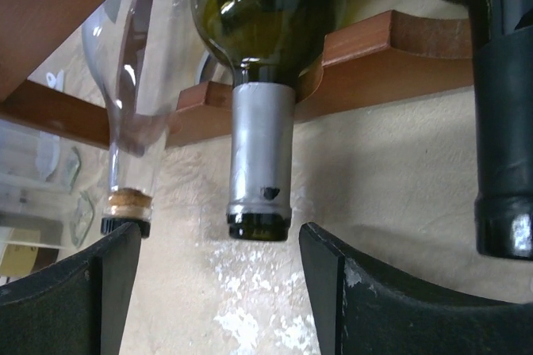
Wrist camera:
Prompt: Which direction, left or right in the image, do you nudge the dark bottle @ <511, 22> to move it nearer the wine bottle @ <262, 33>? Return JSON.
Response: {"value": "left"}

Prompt: To grab the dark bottle @ <511, 22> from the side while staying clear of the wine bottle @ <262, 33>, approach from its right or left side, camera's view? Return JSON.
Response: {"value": "right"}

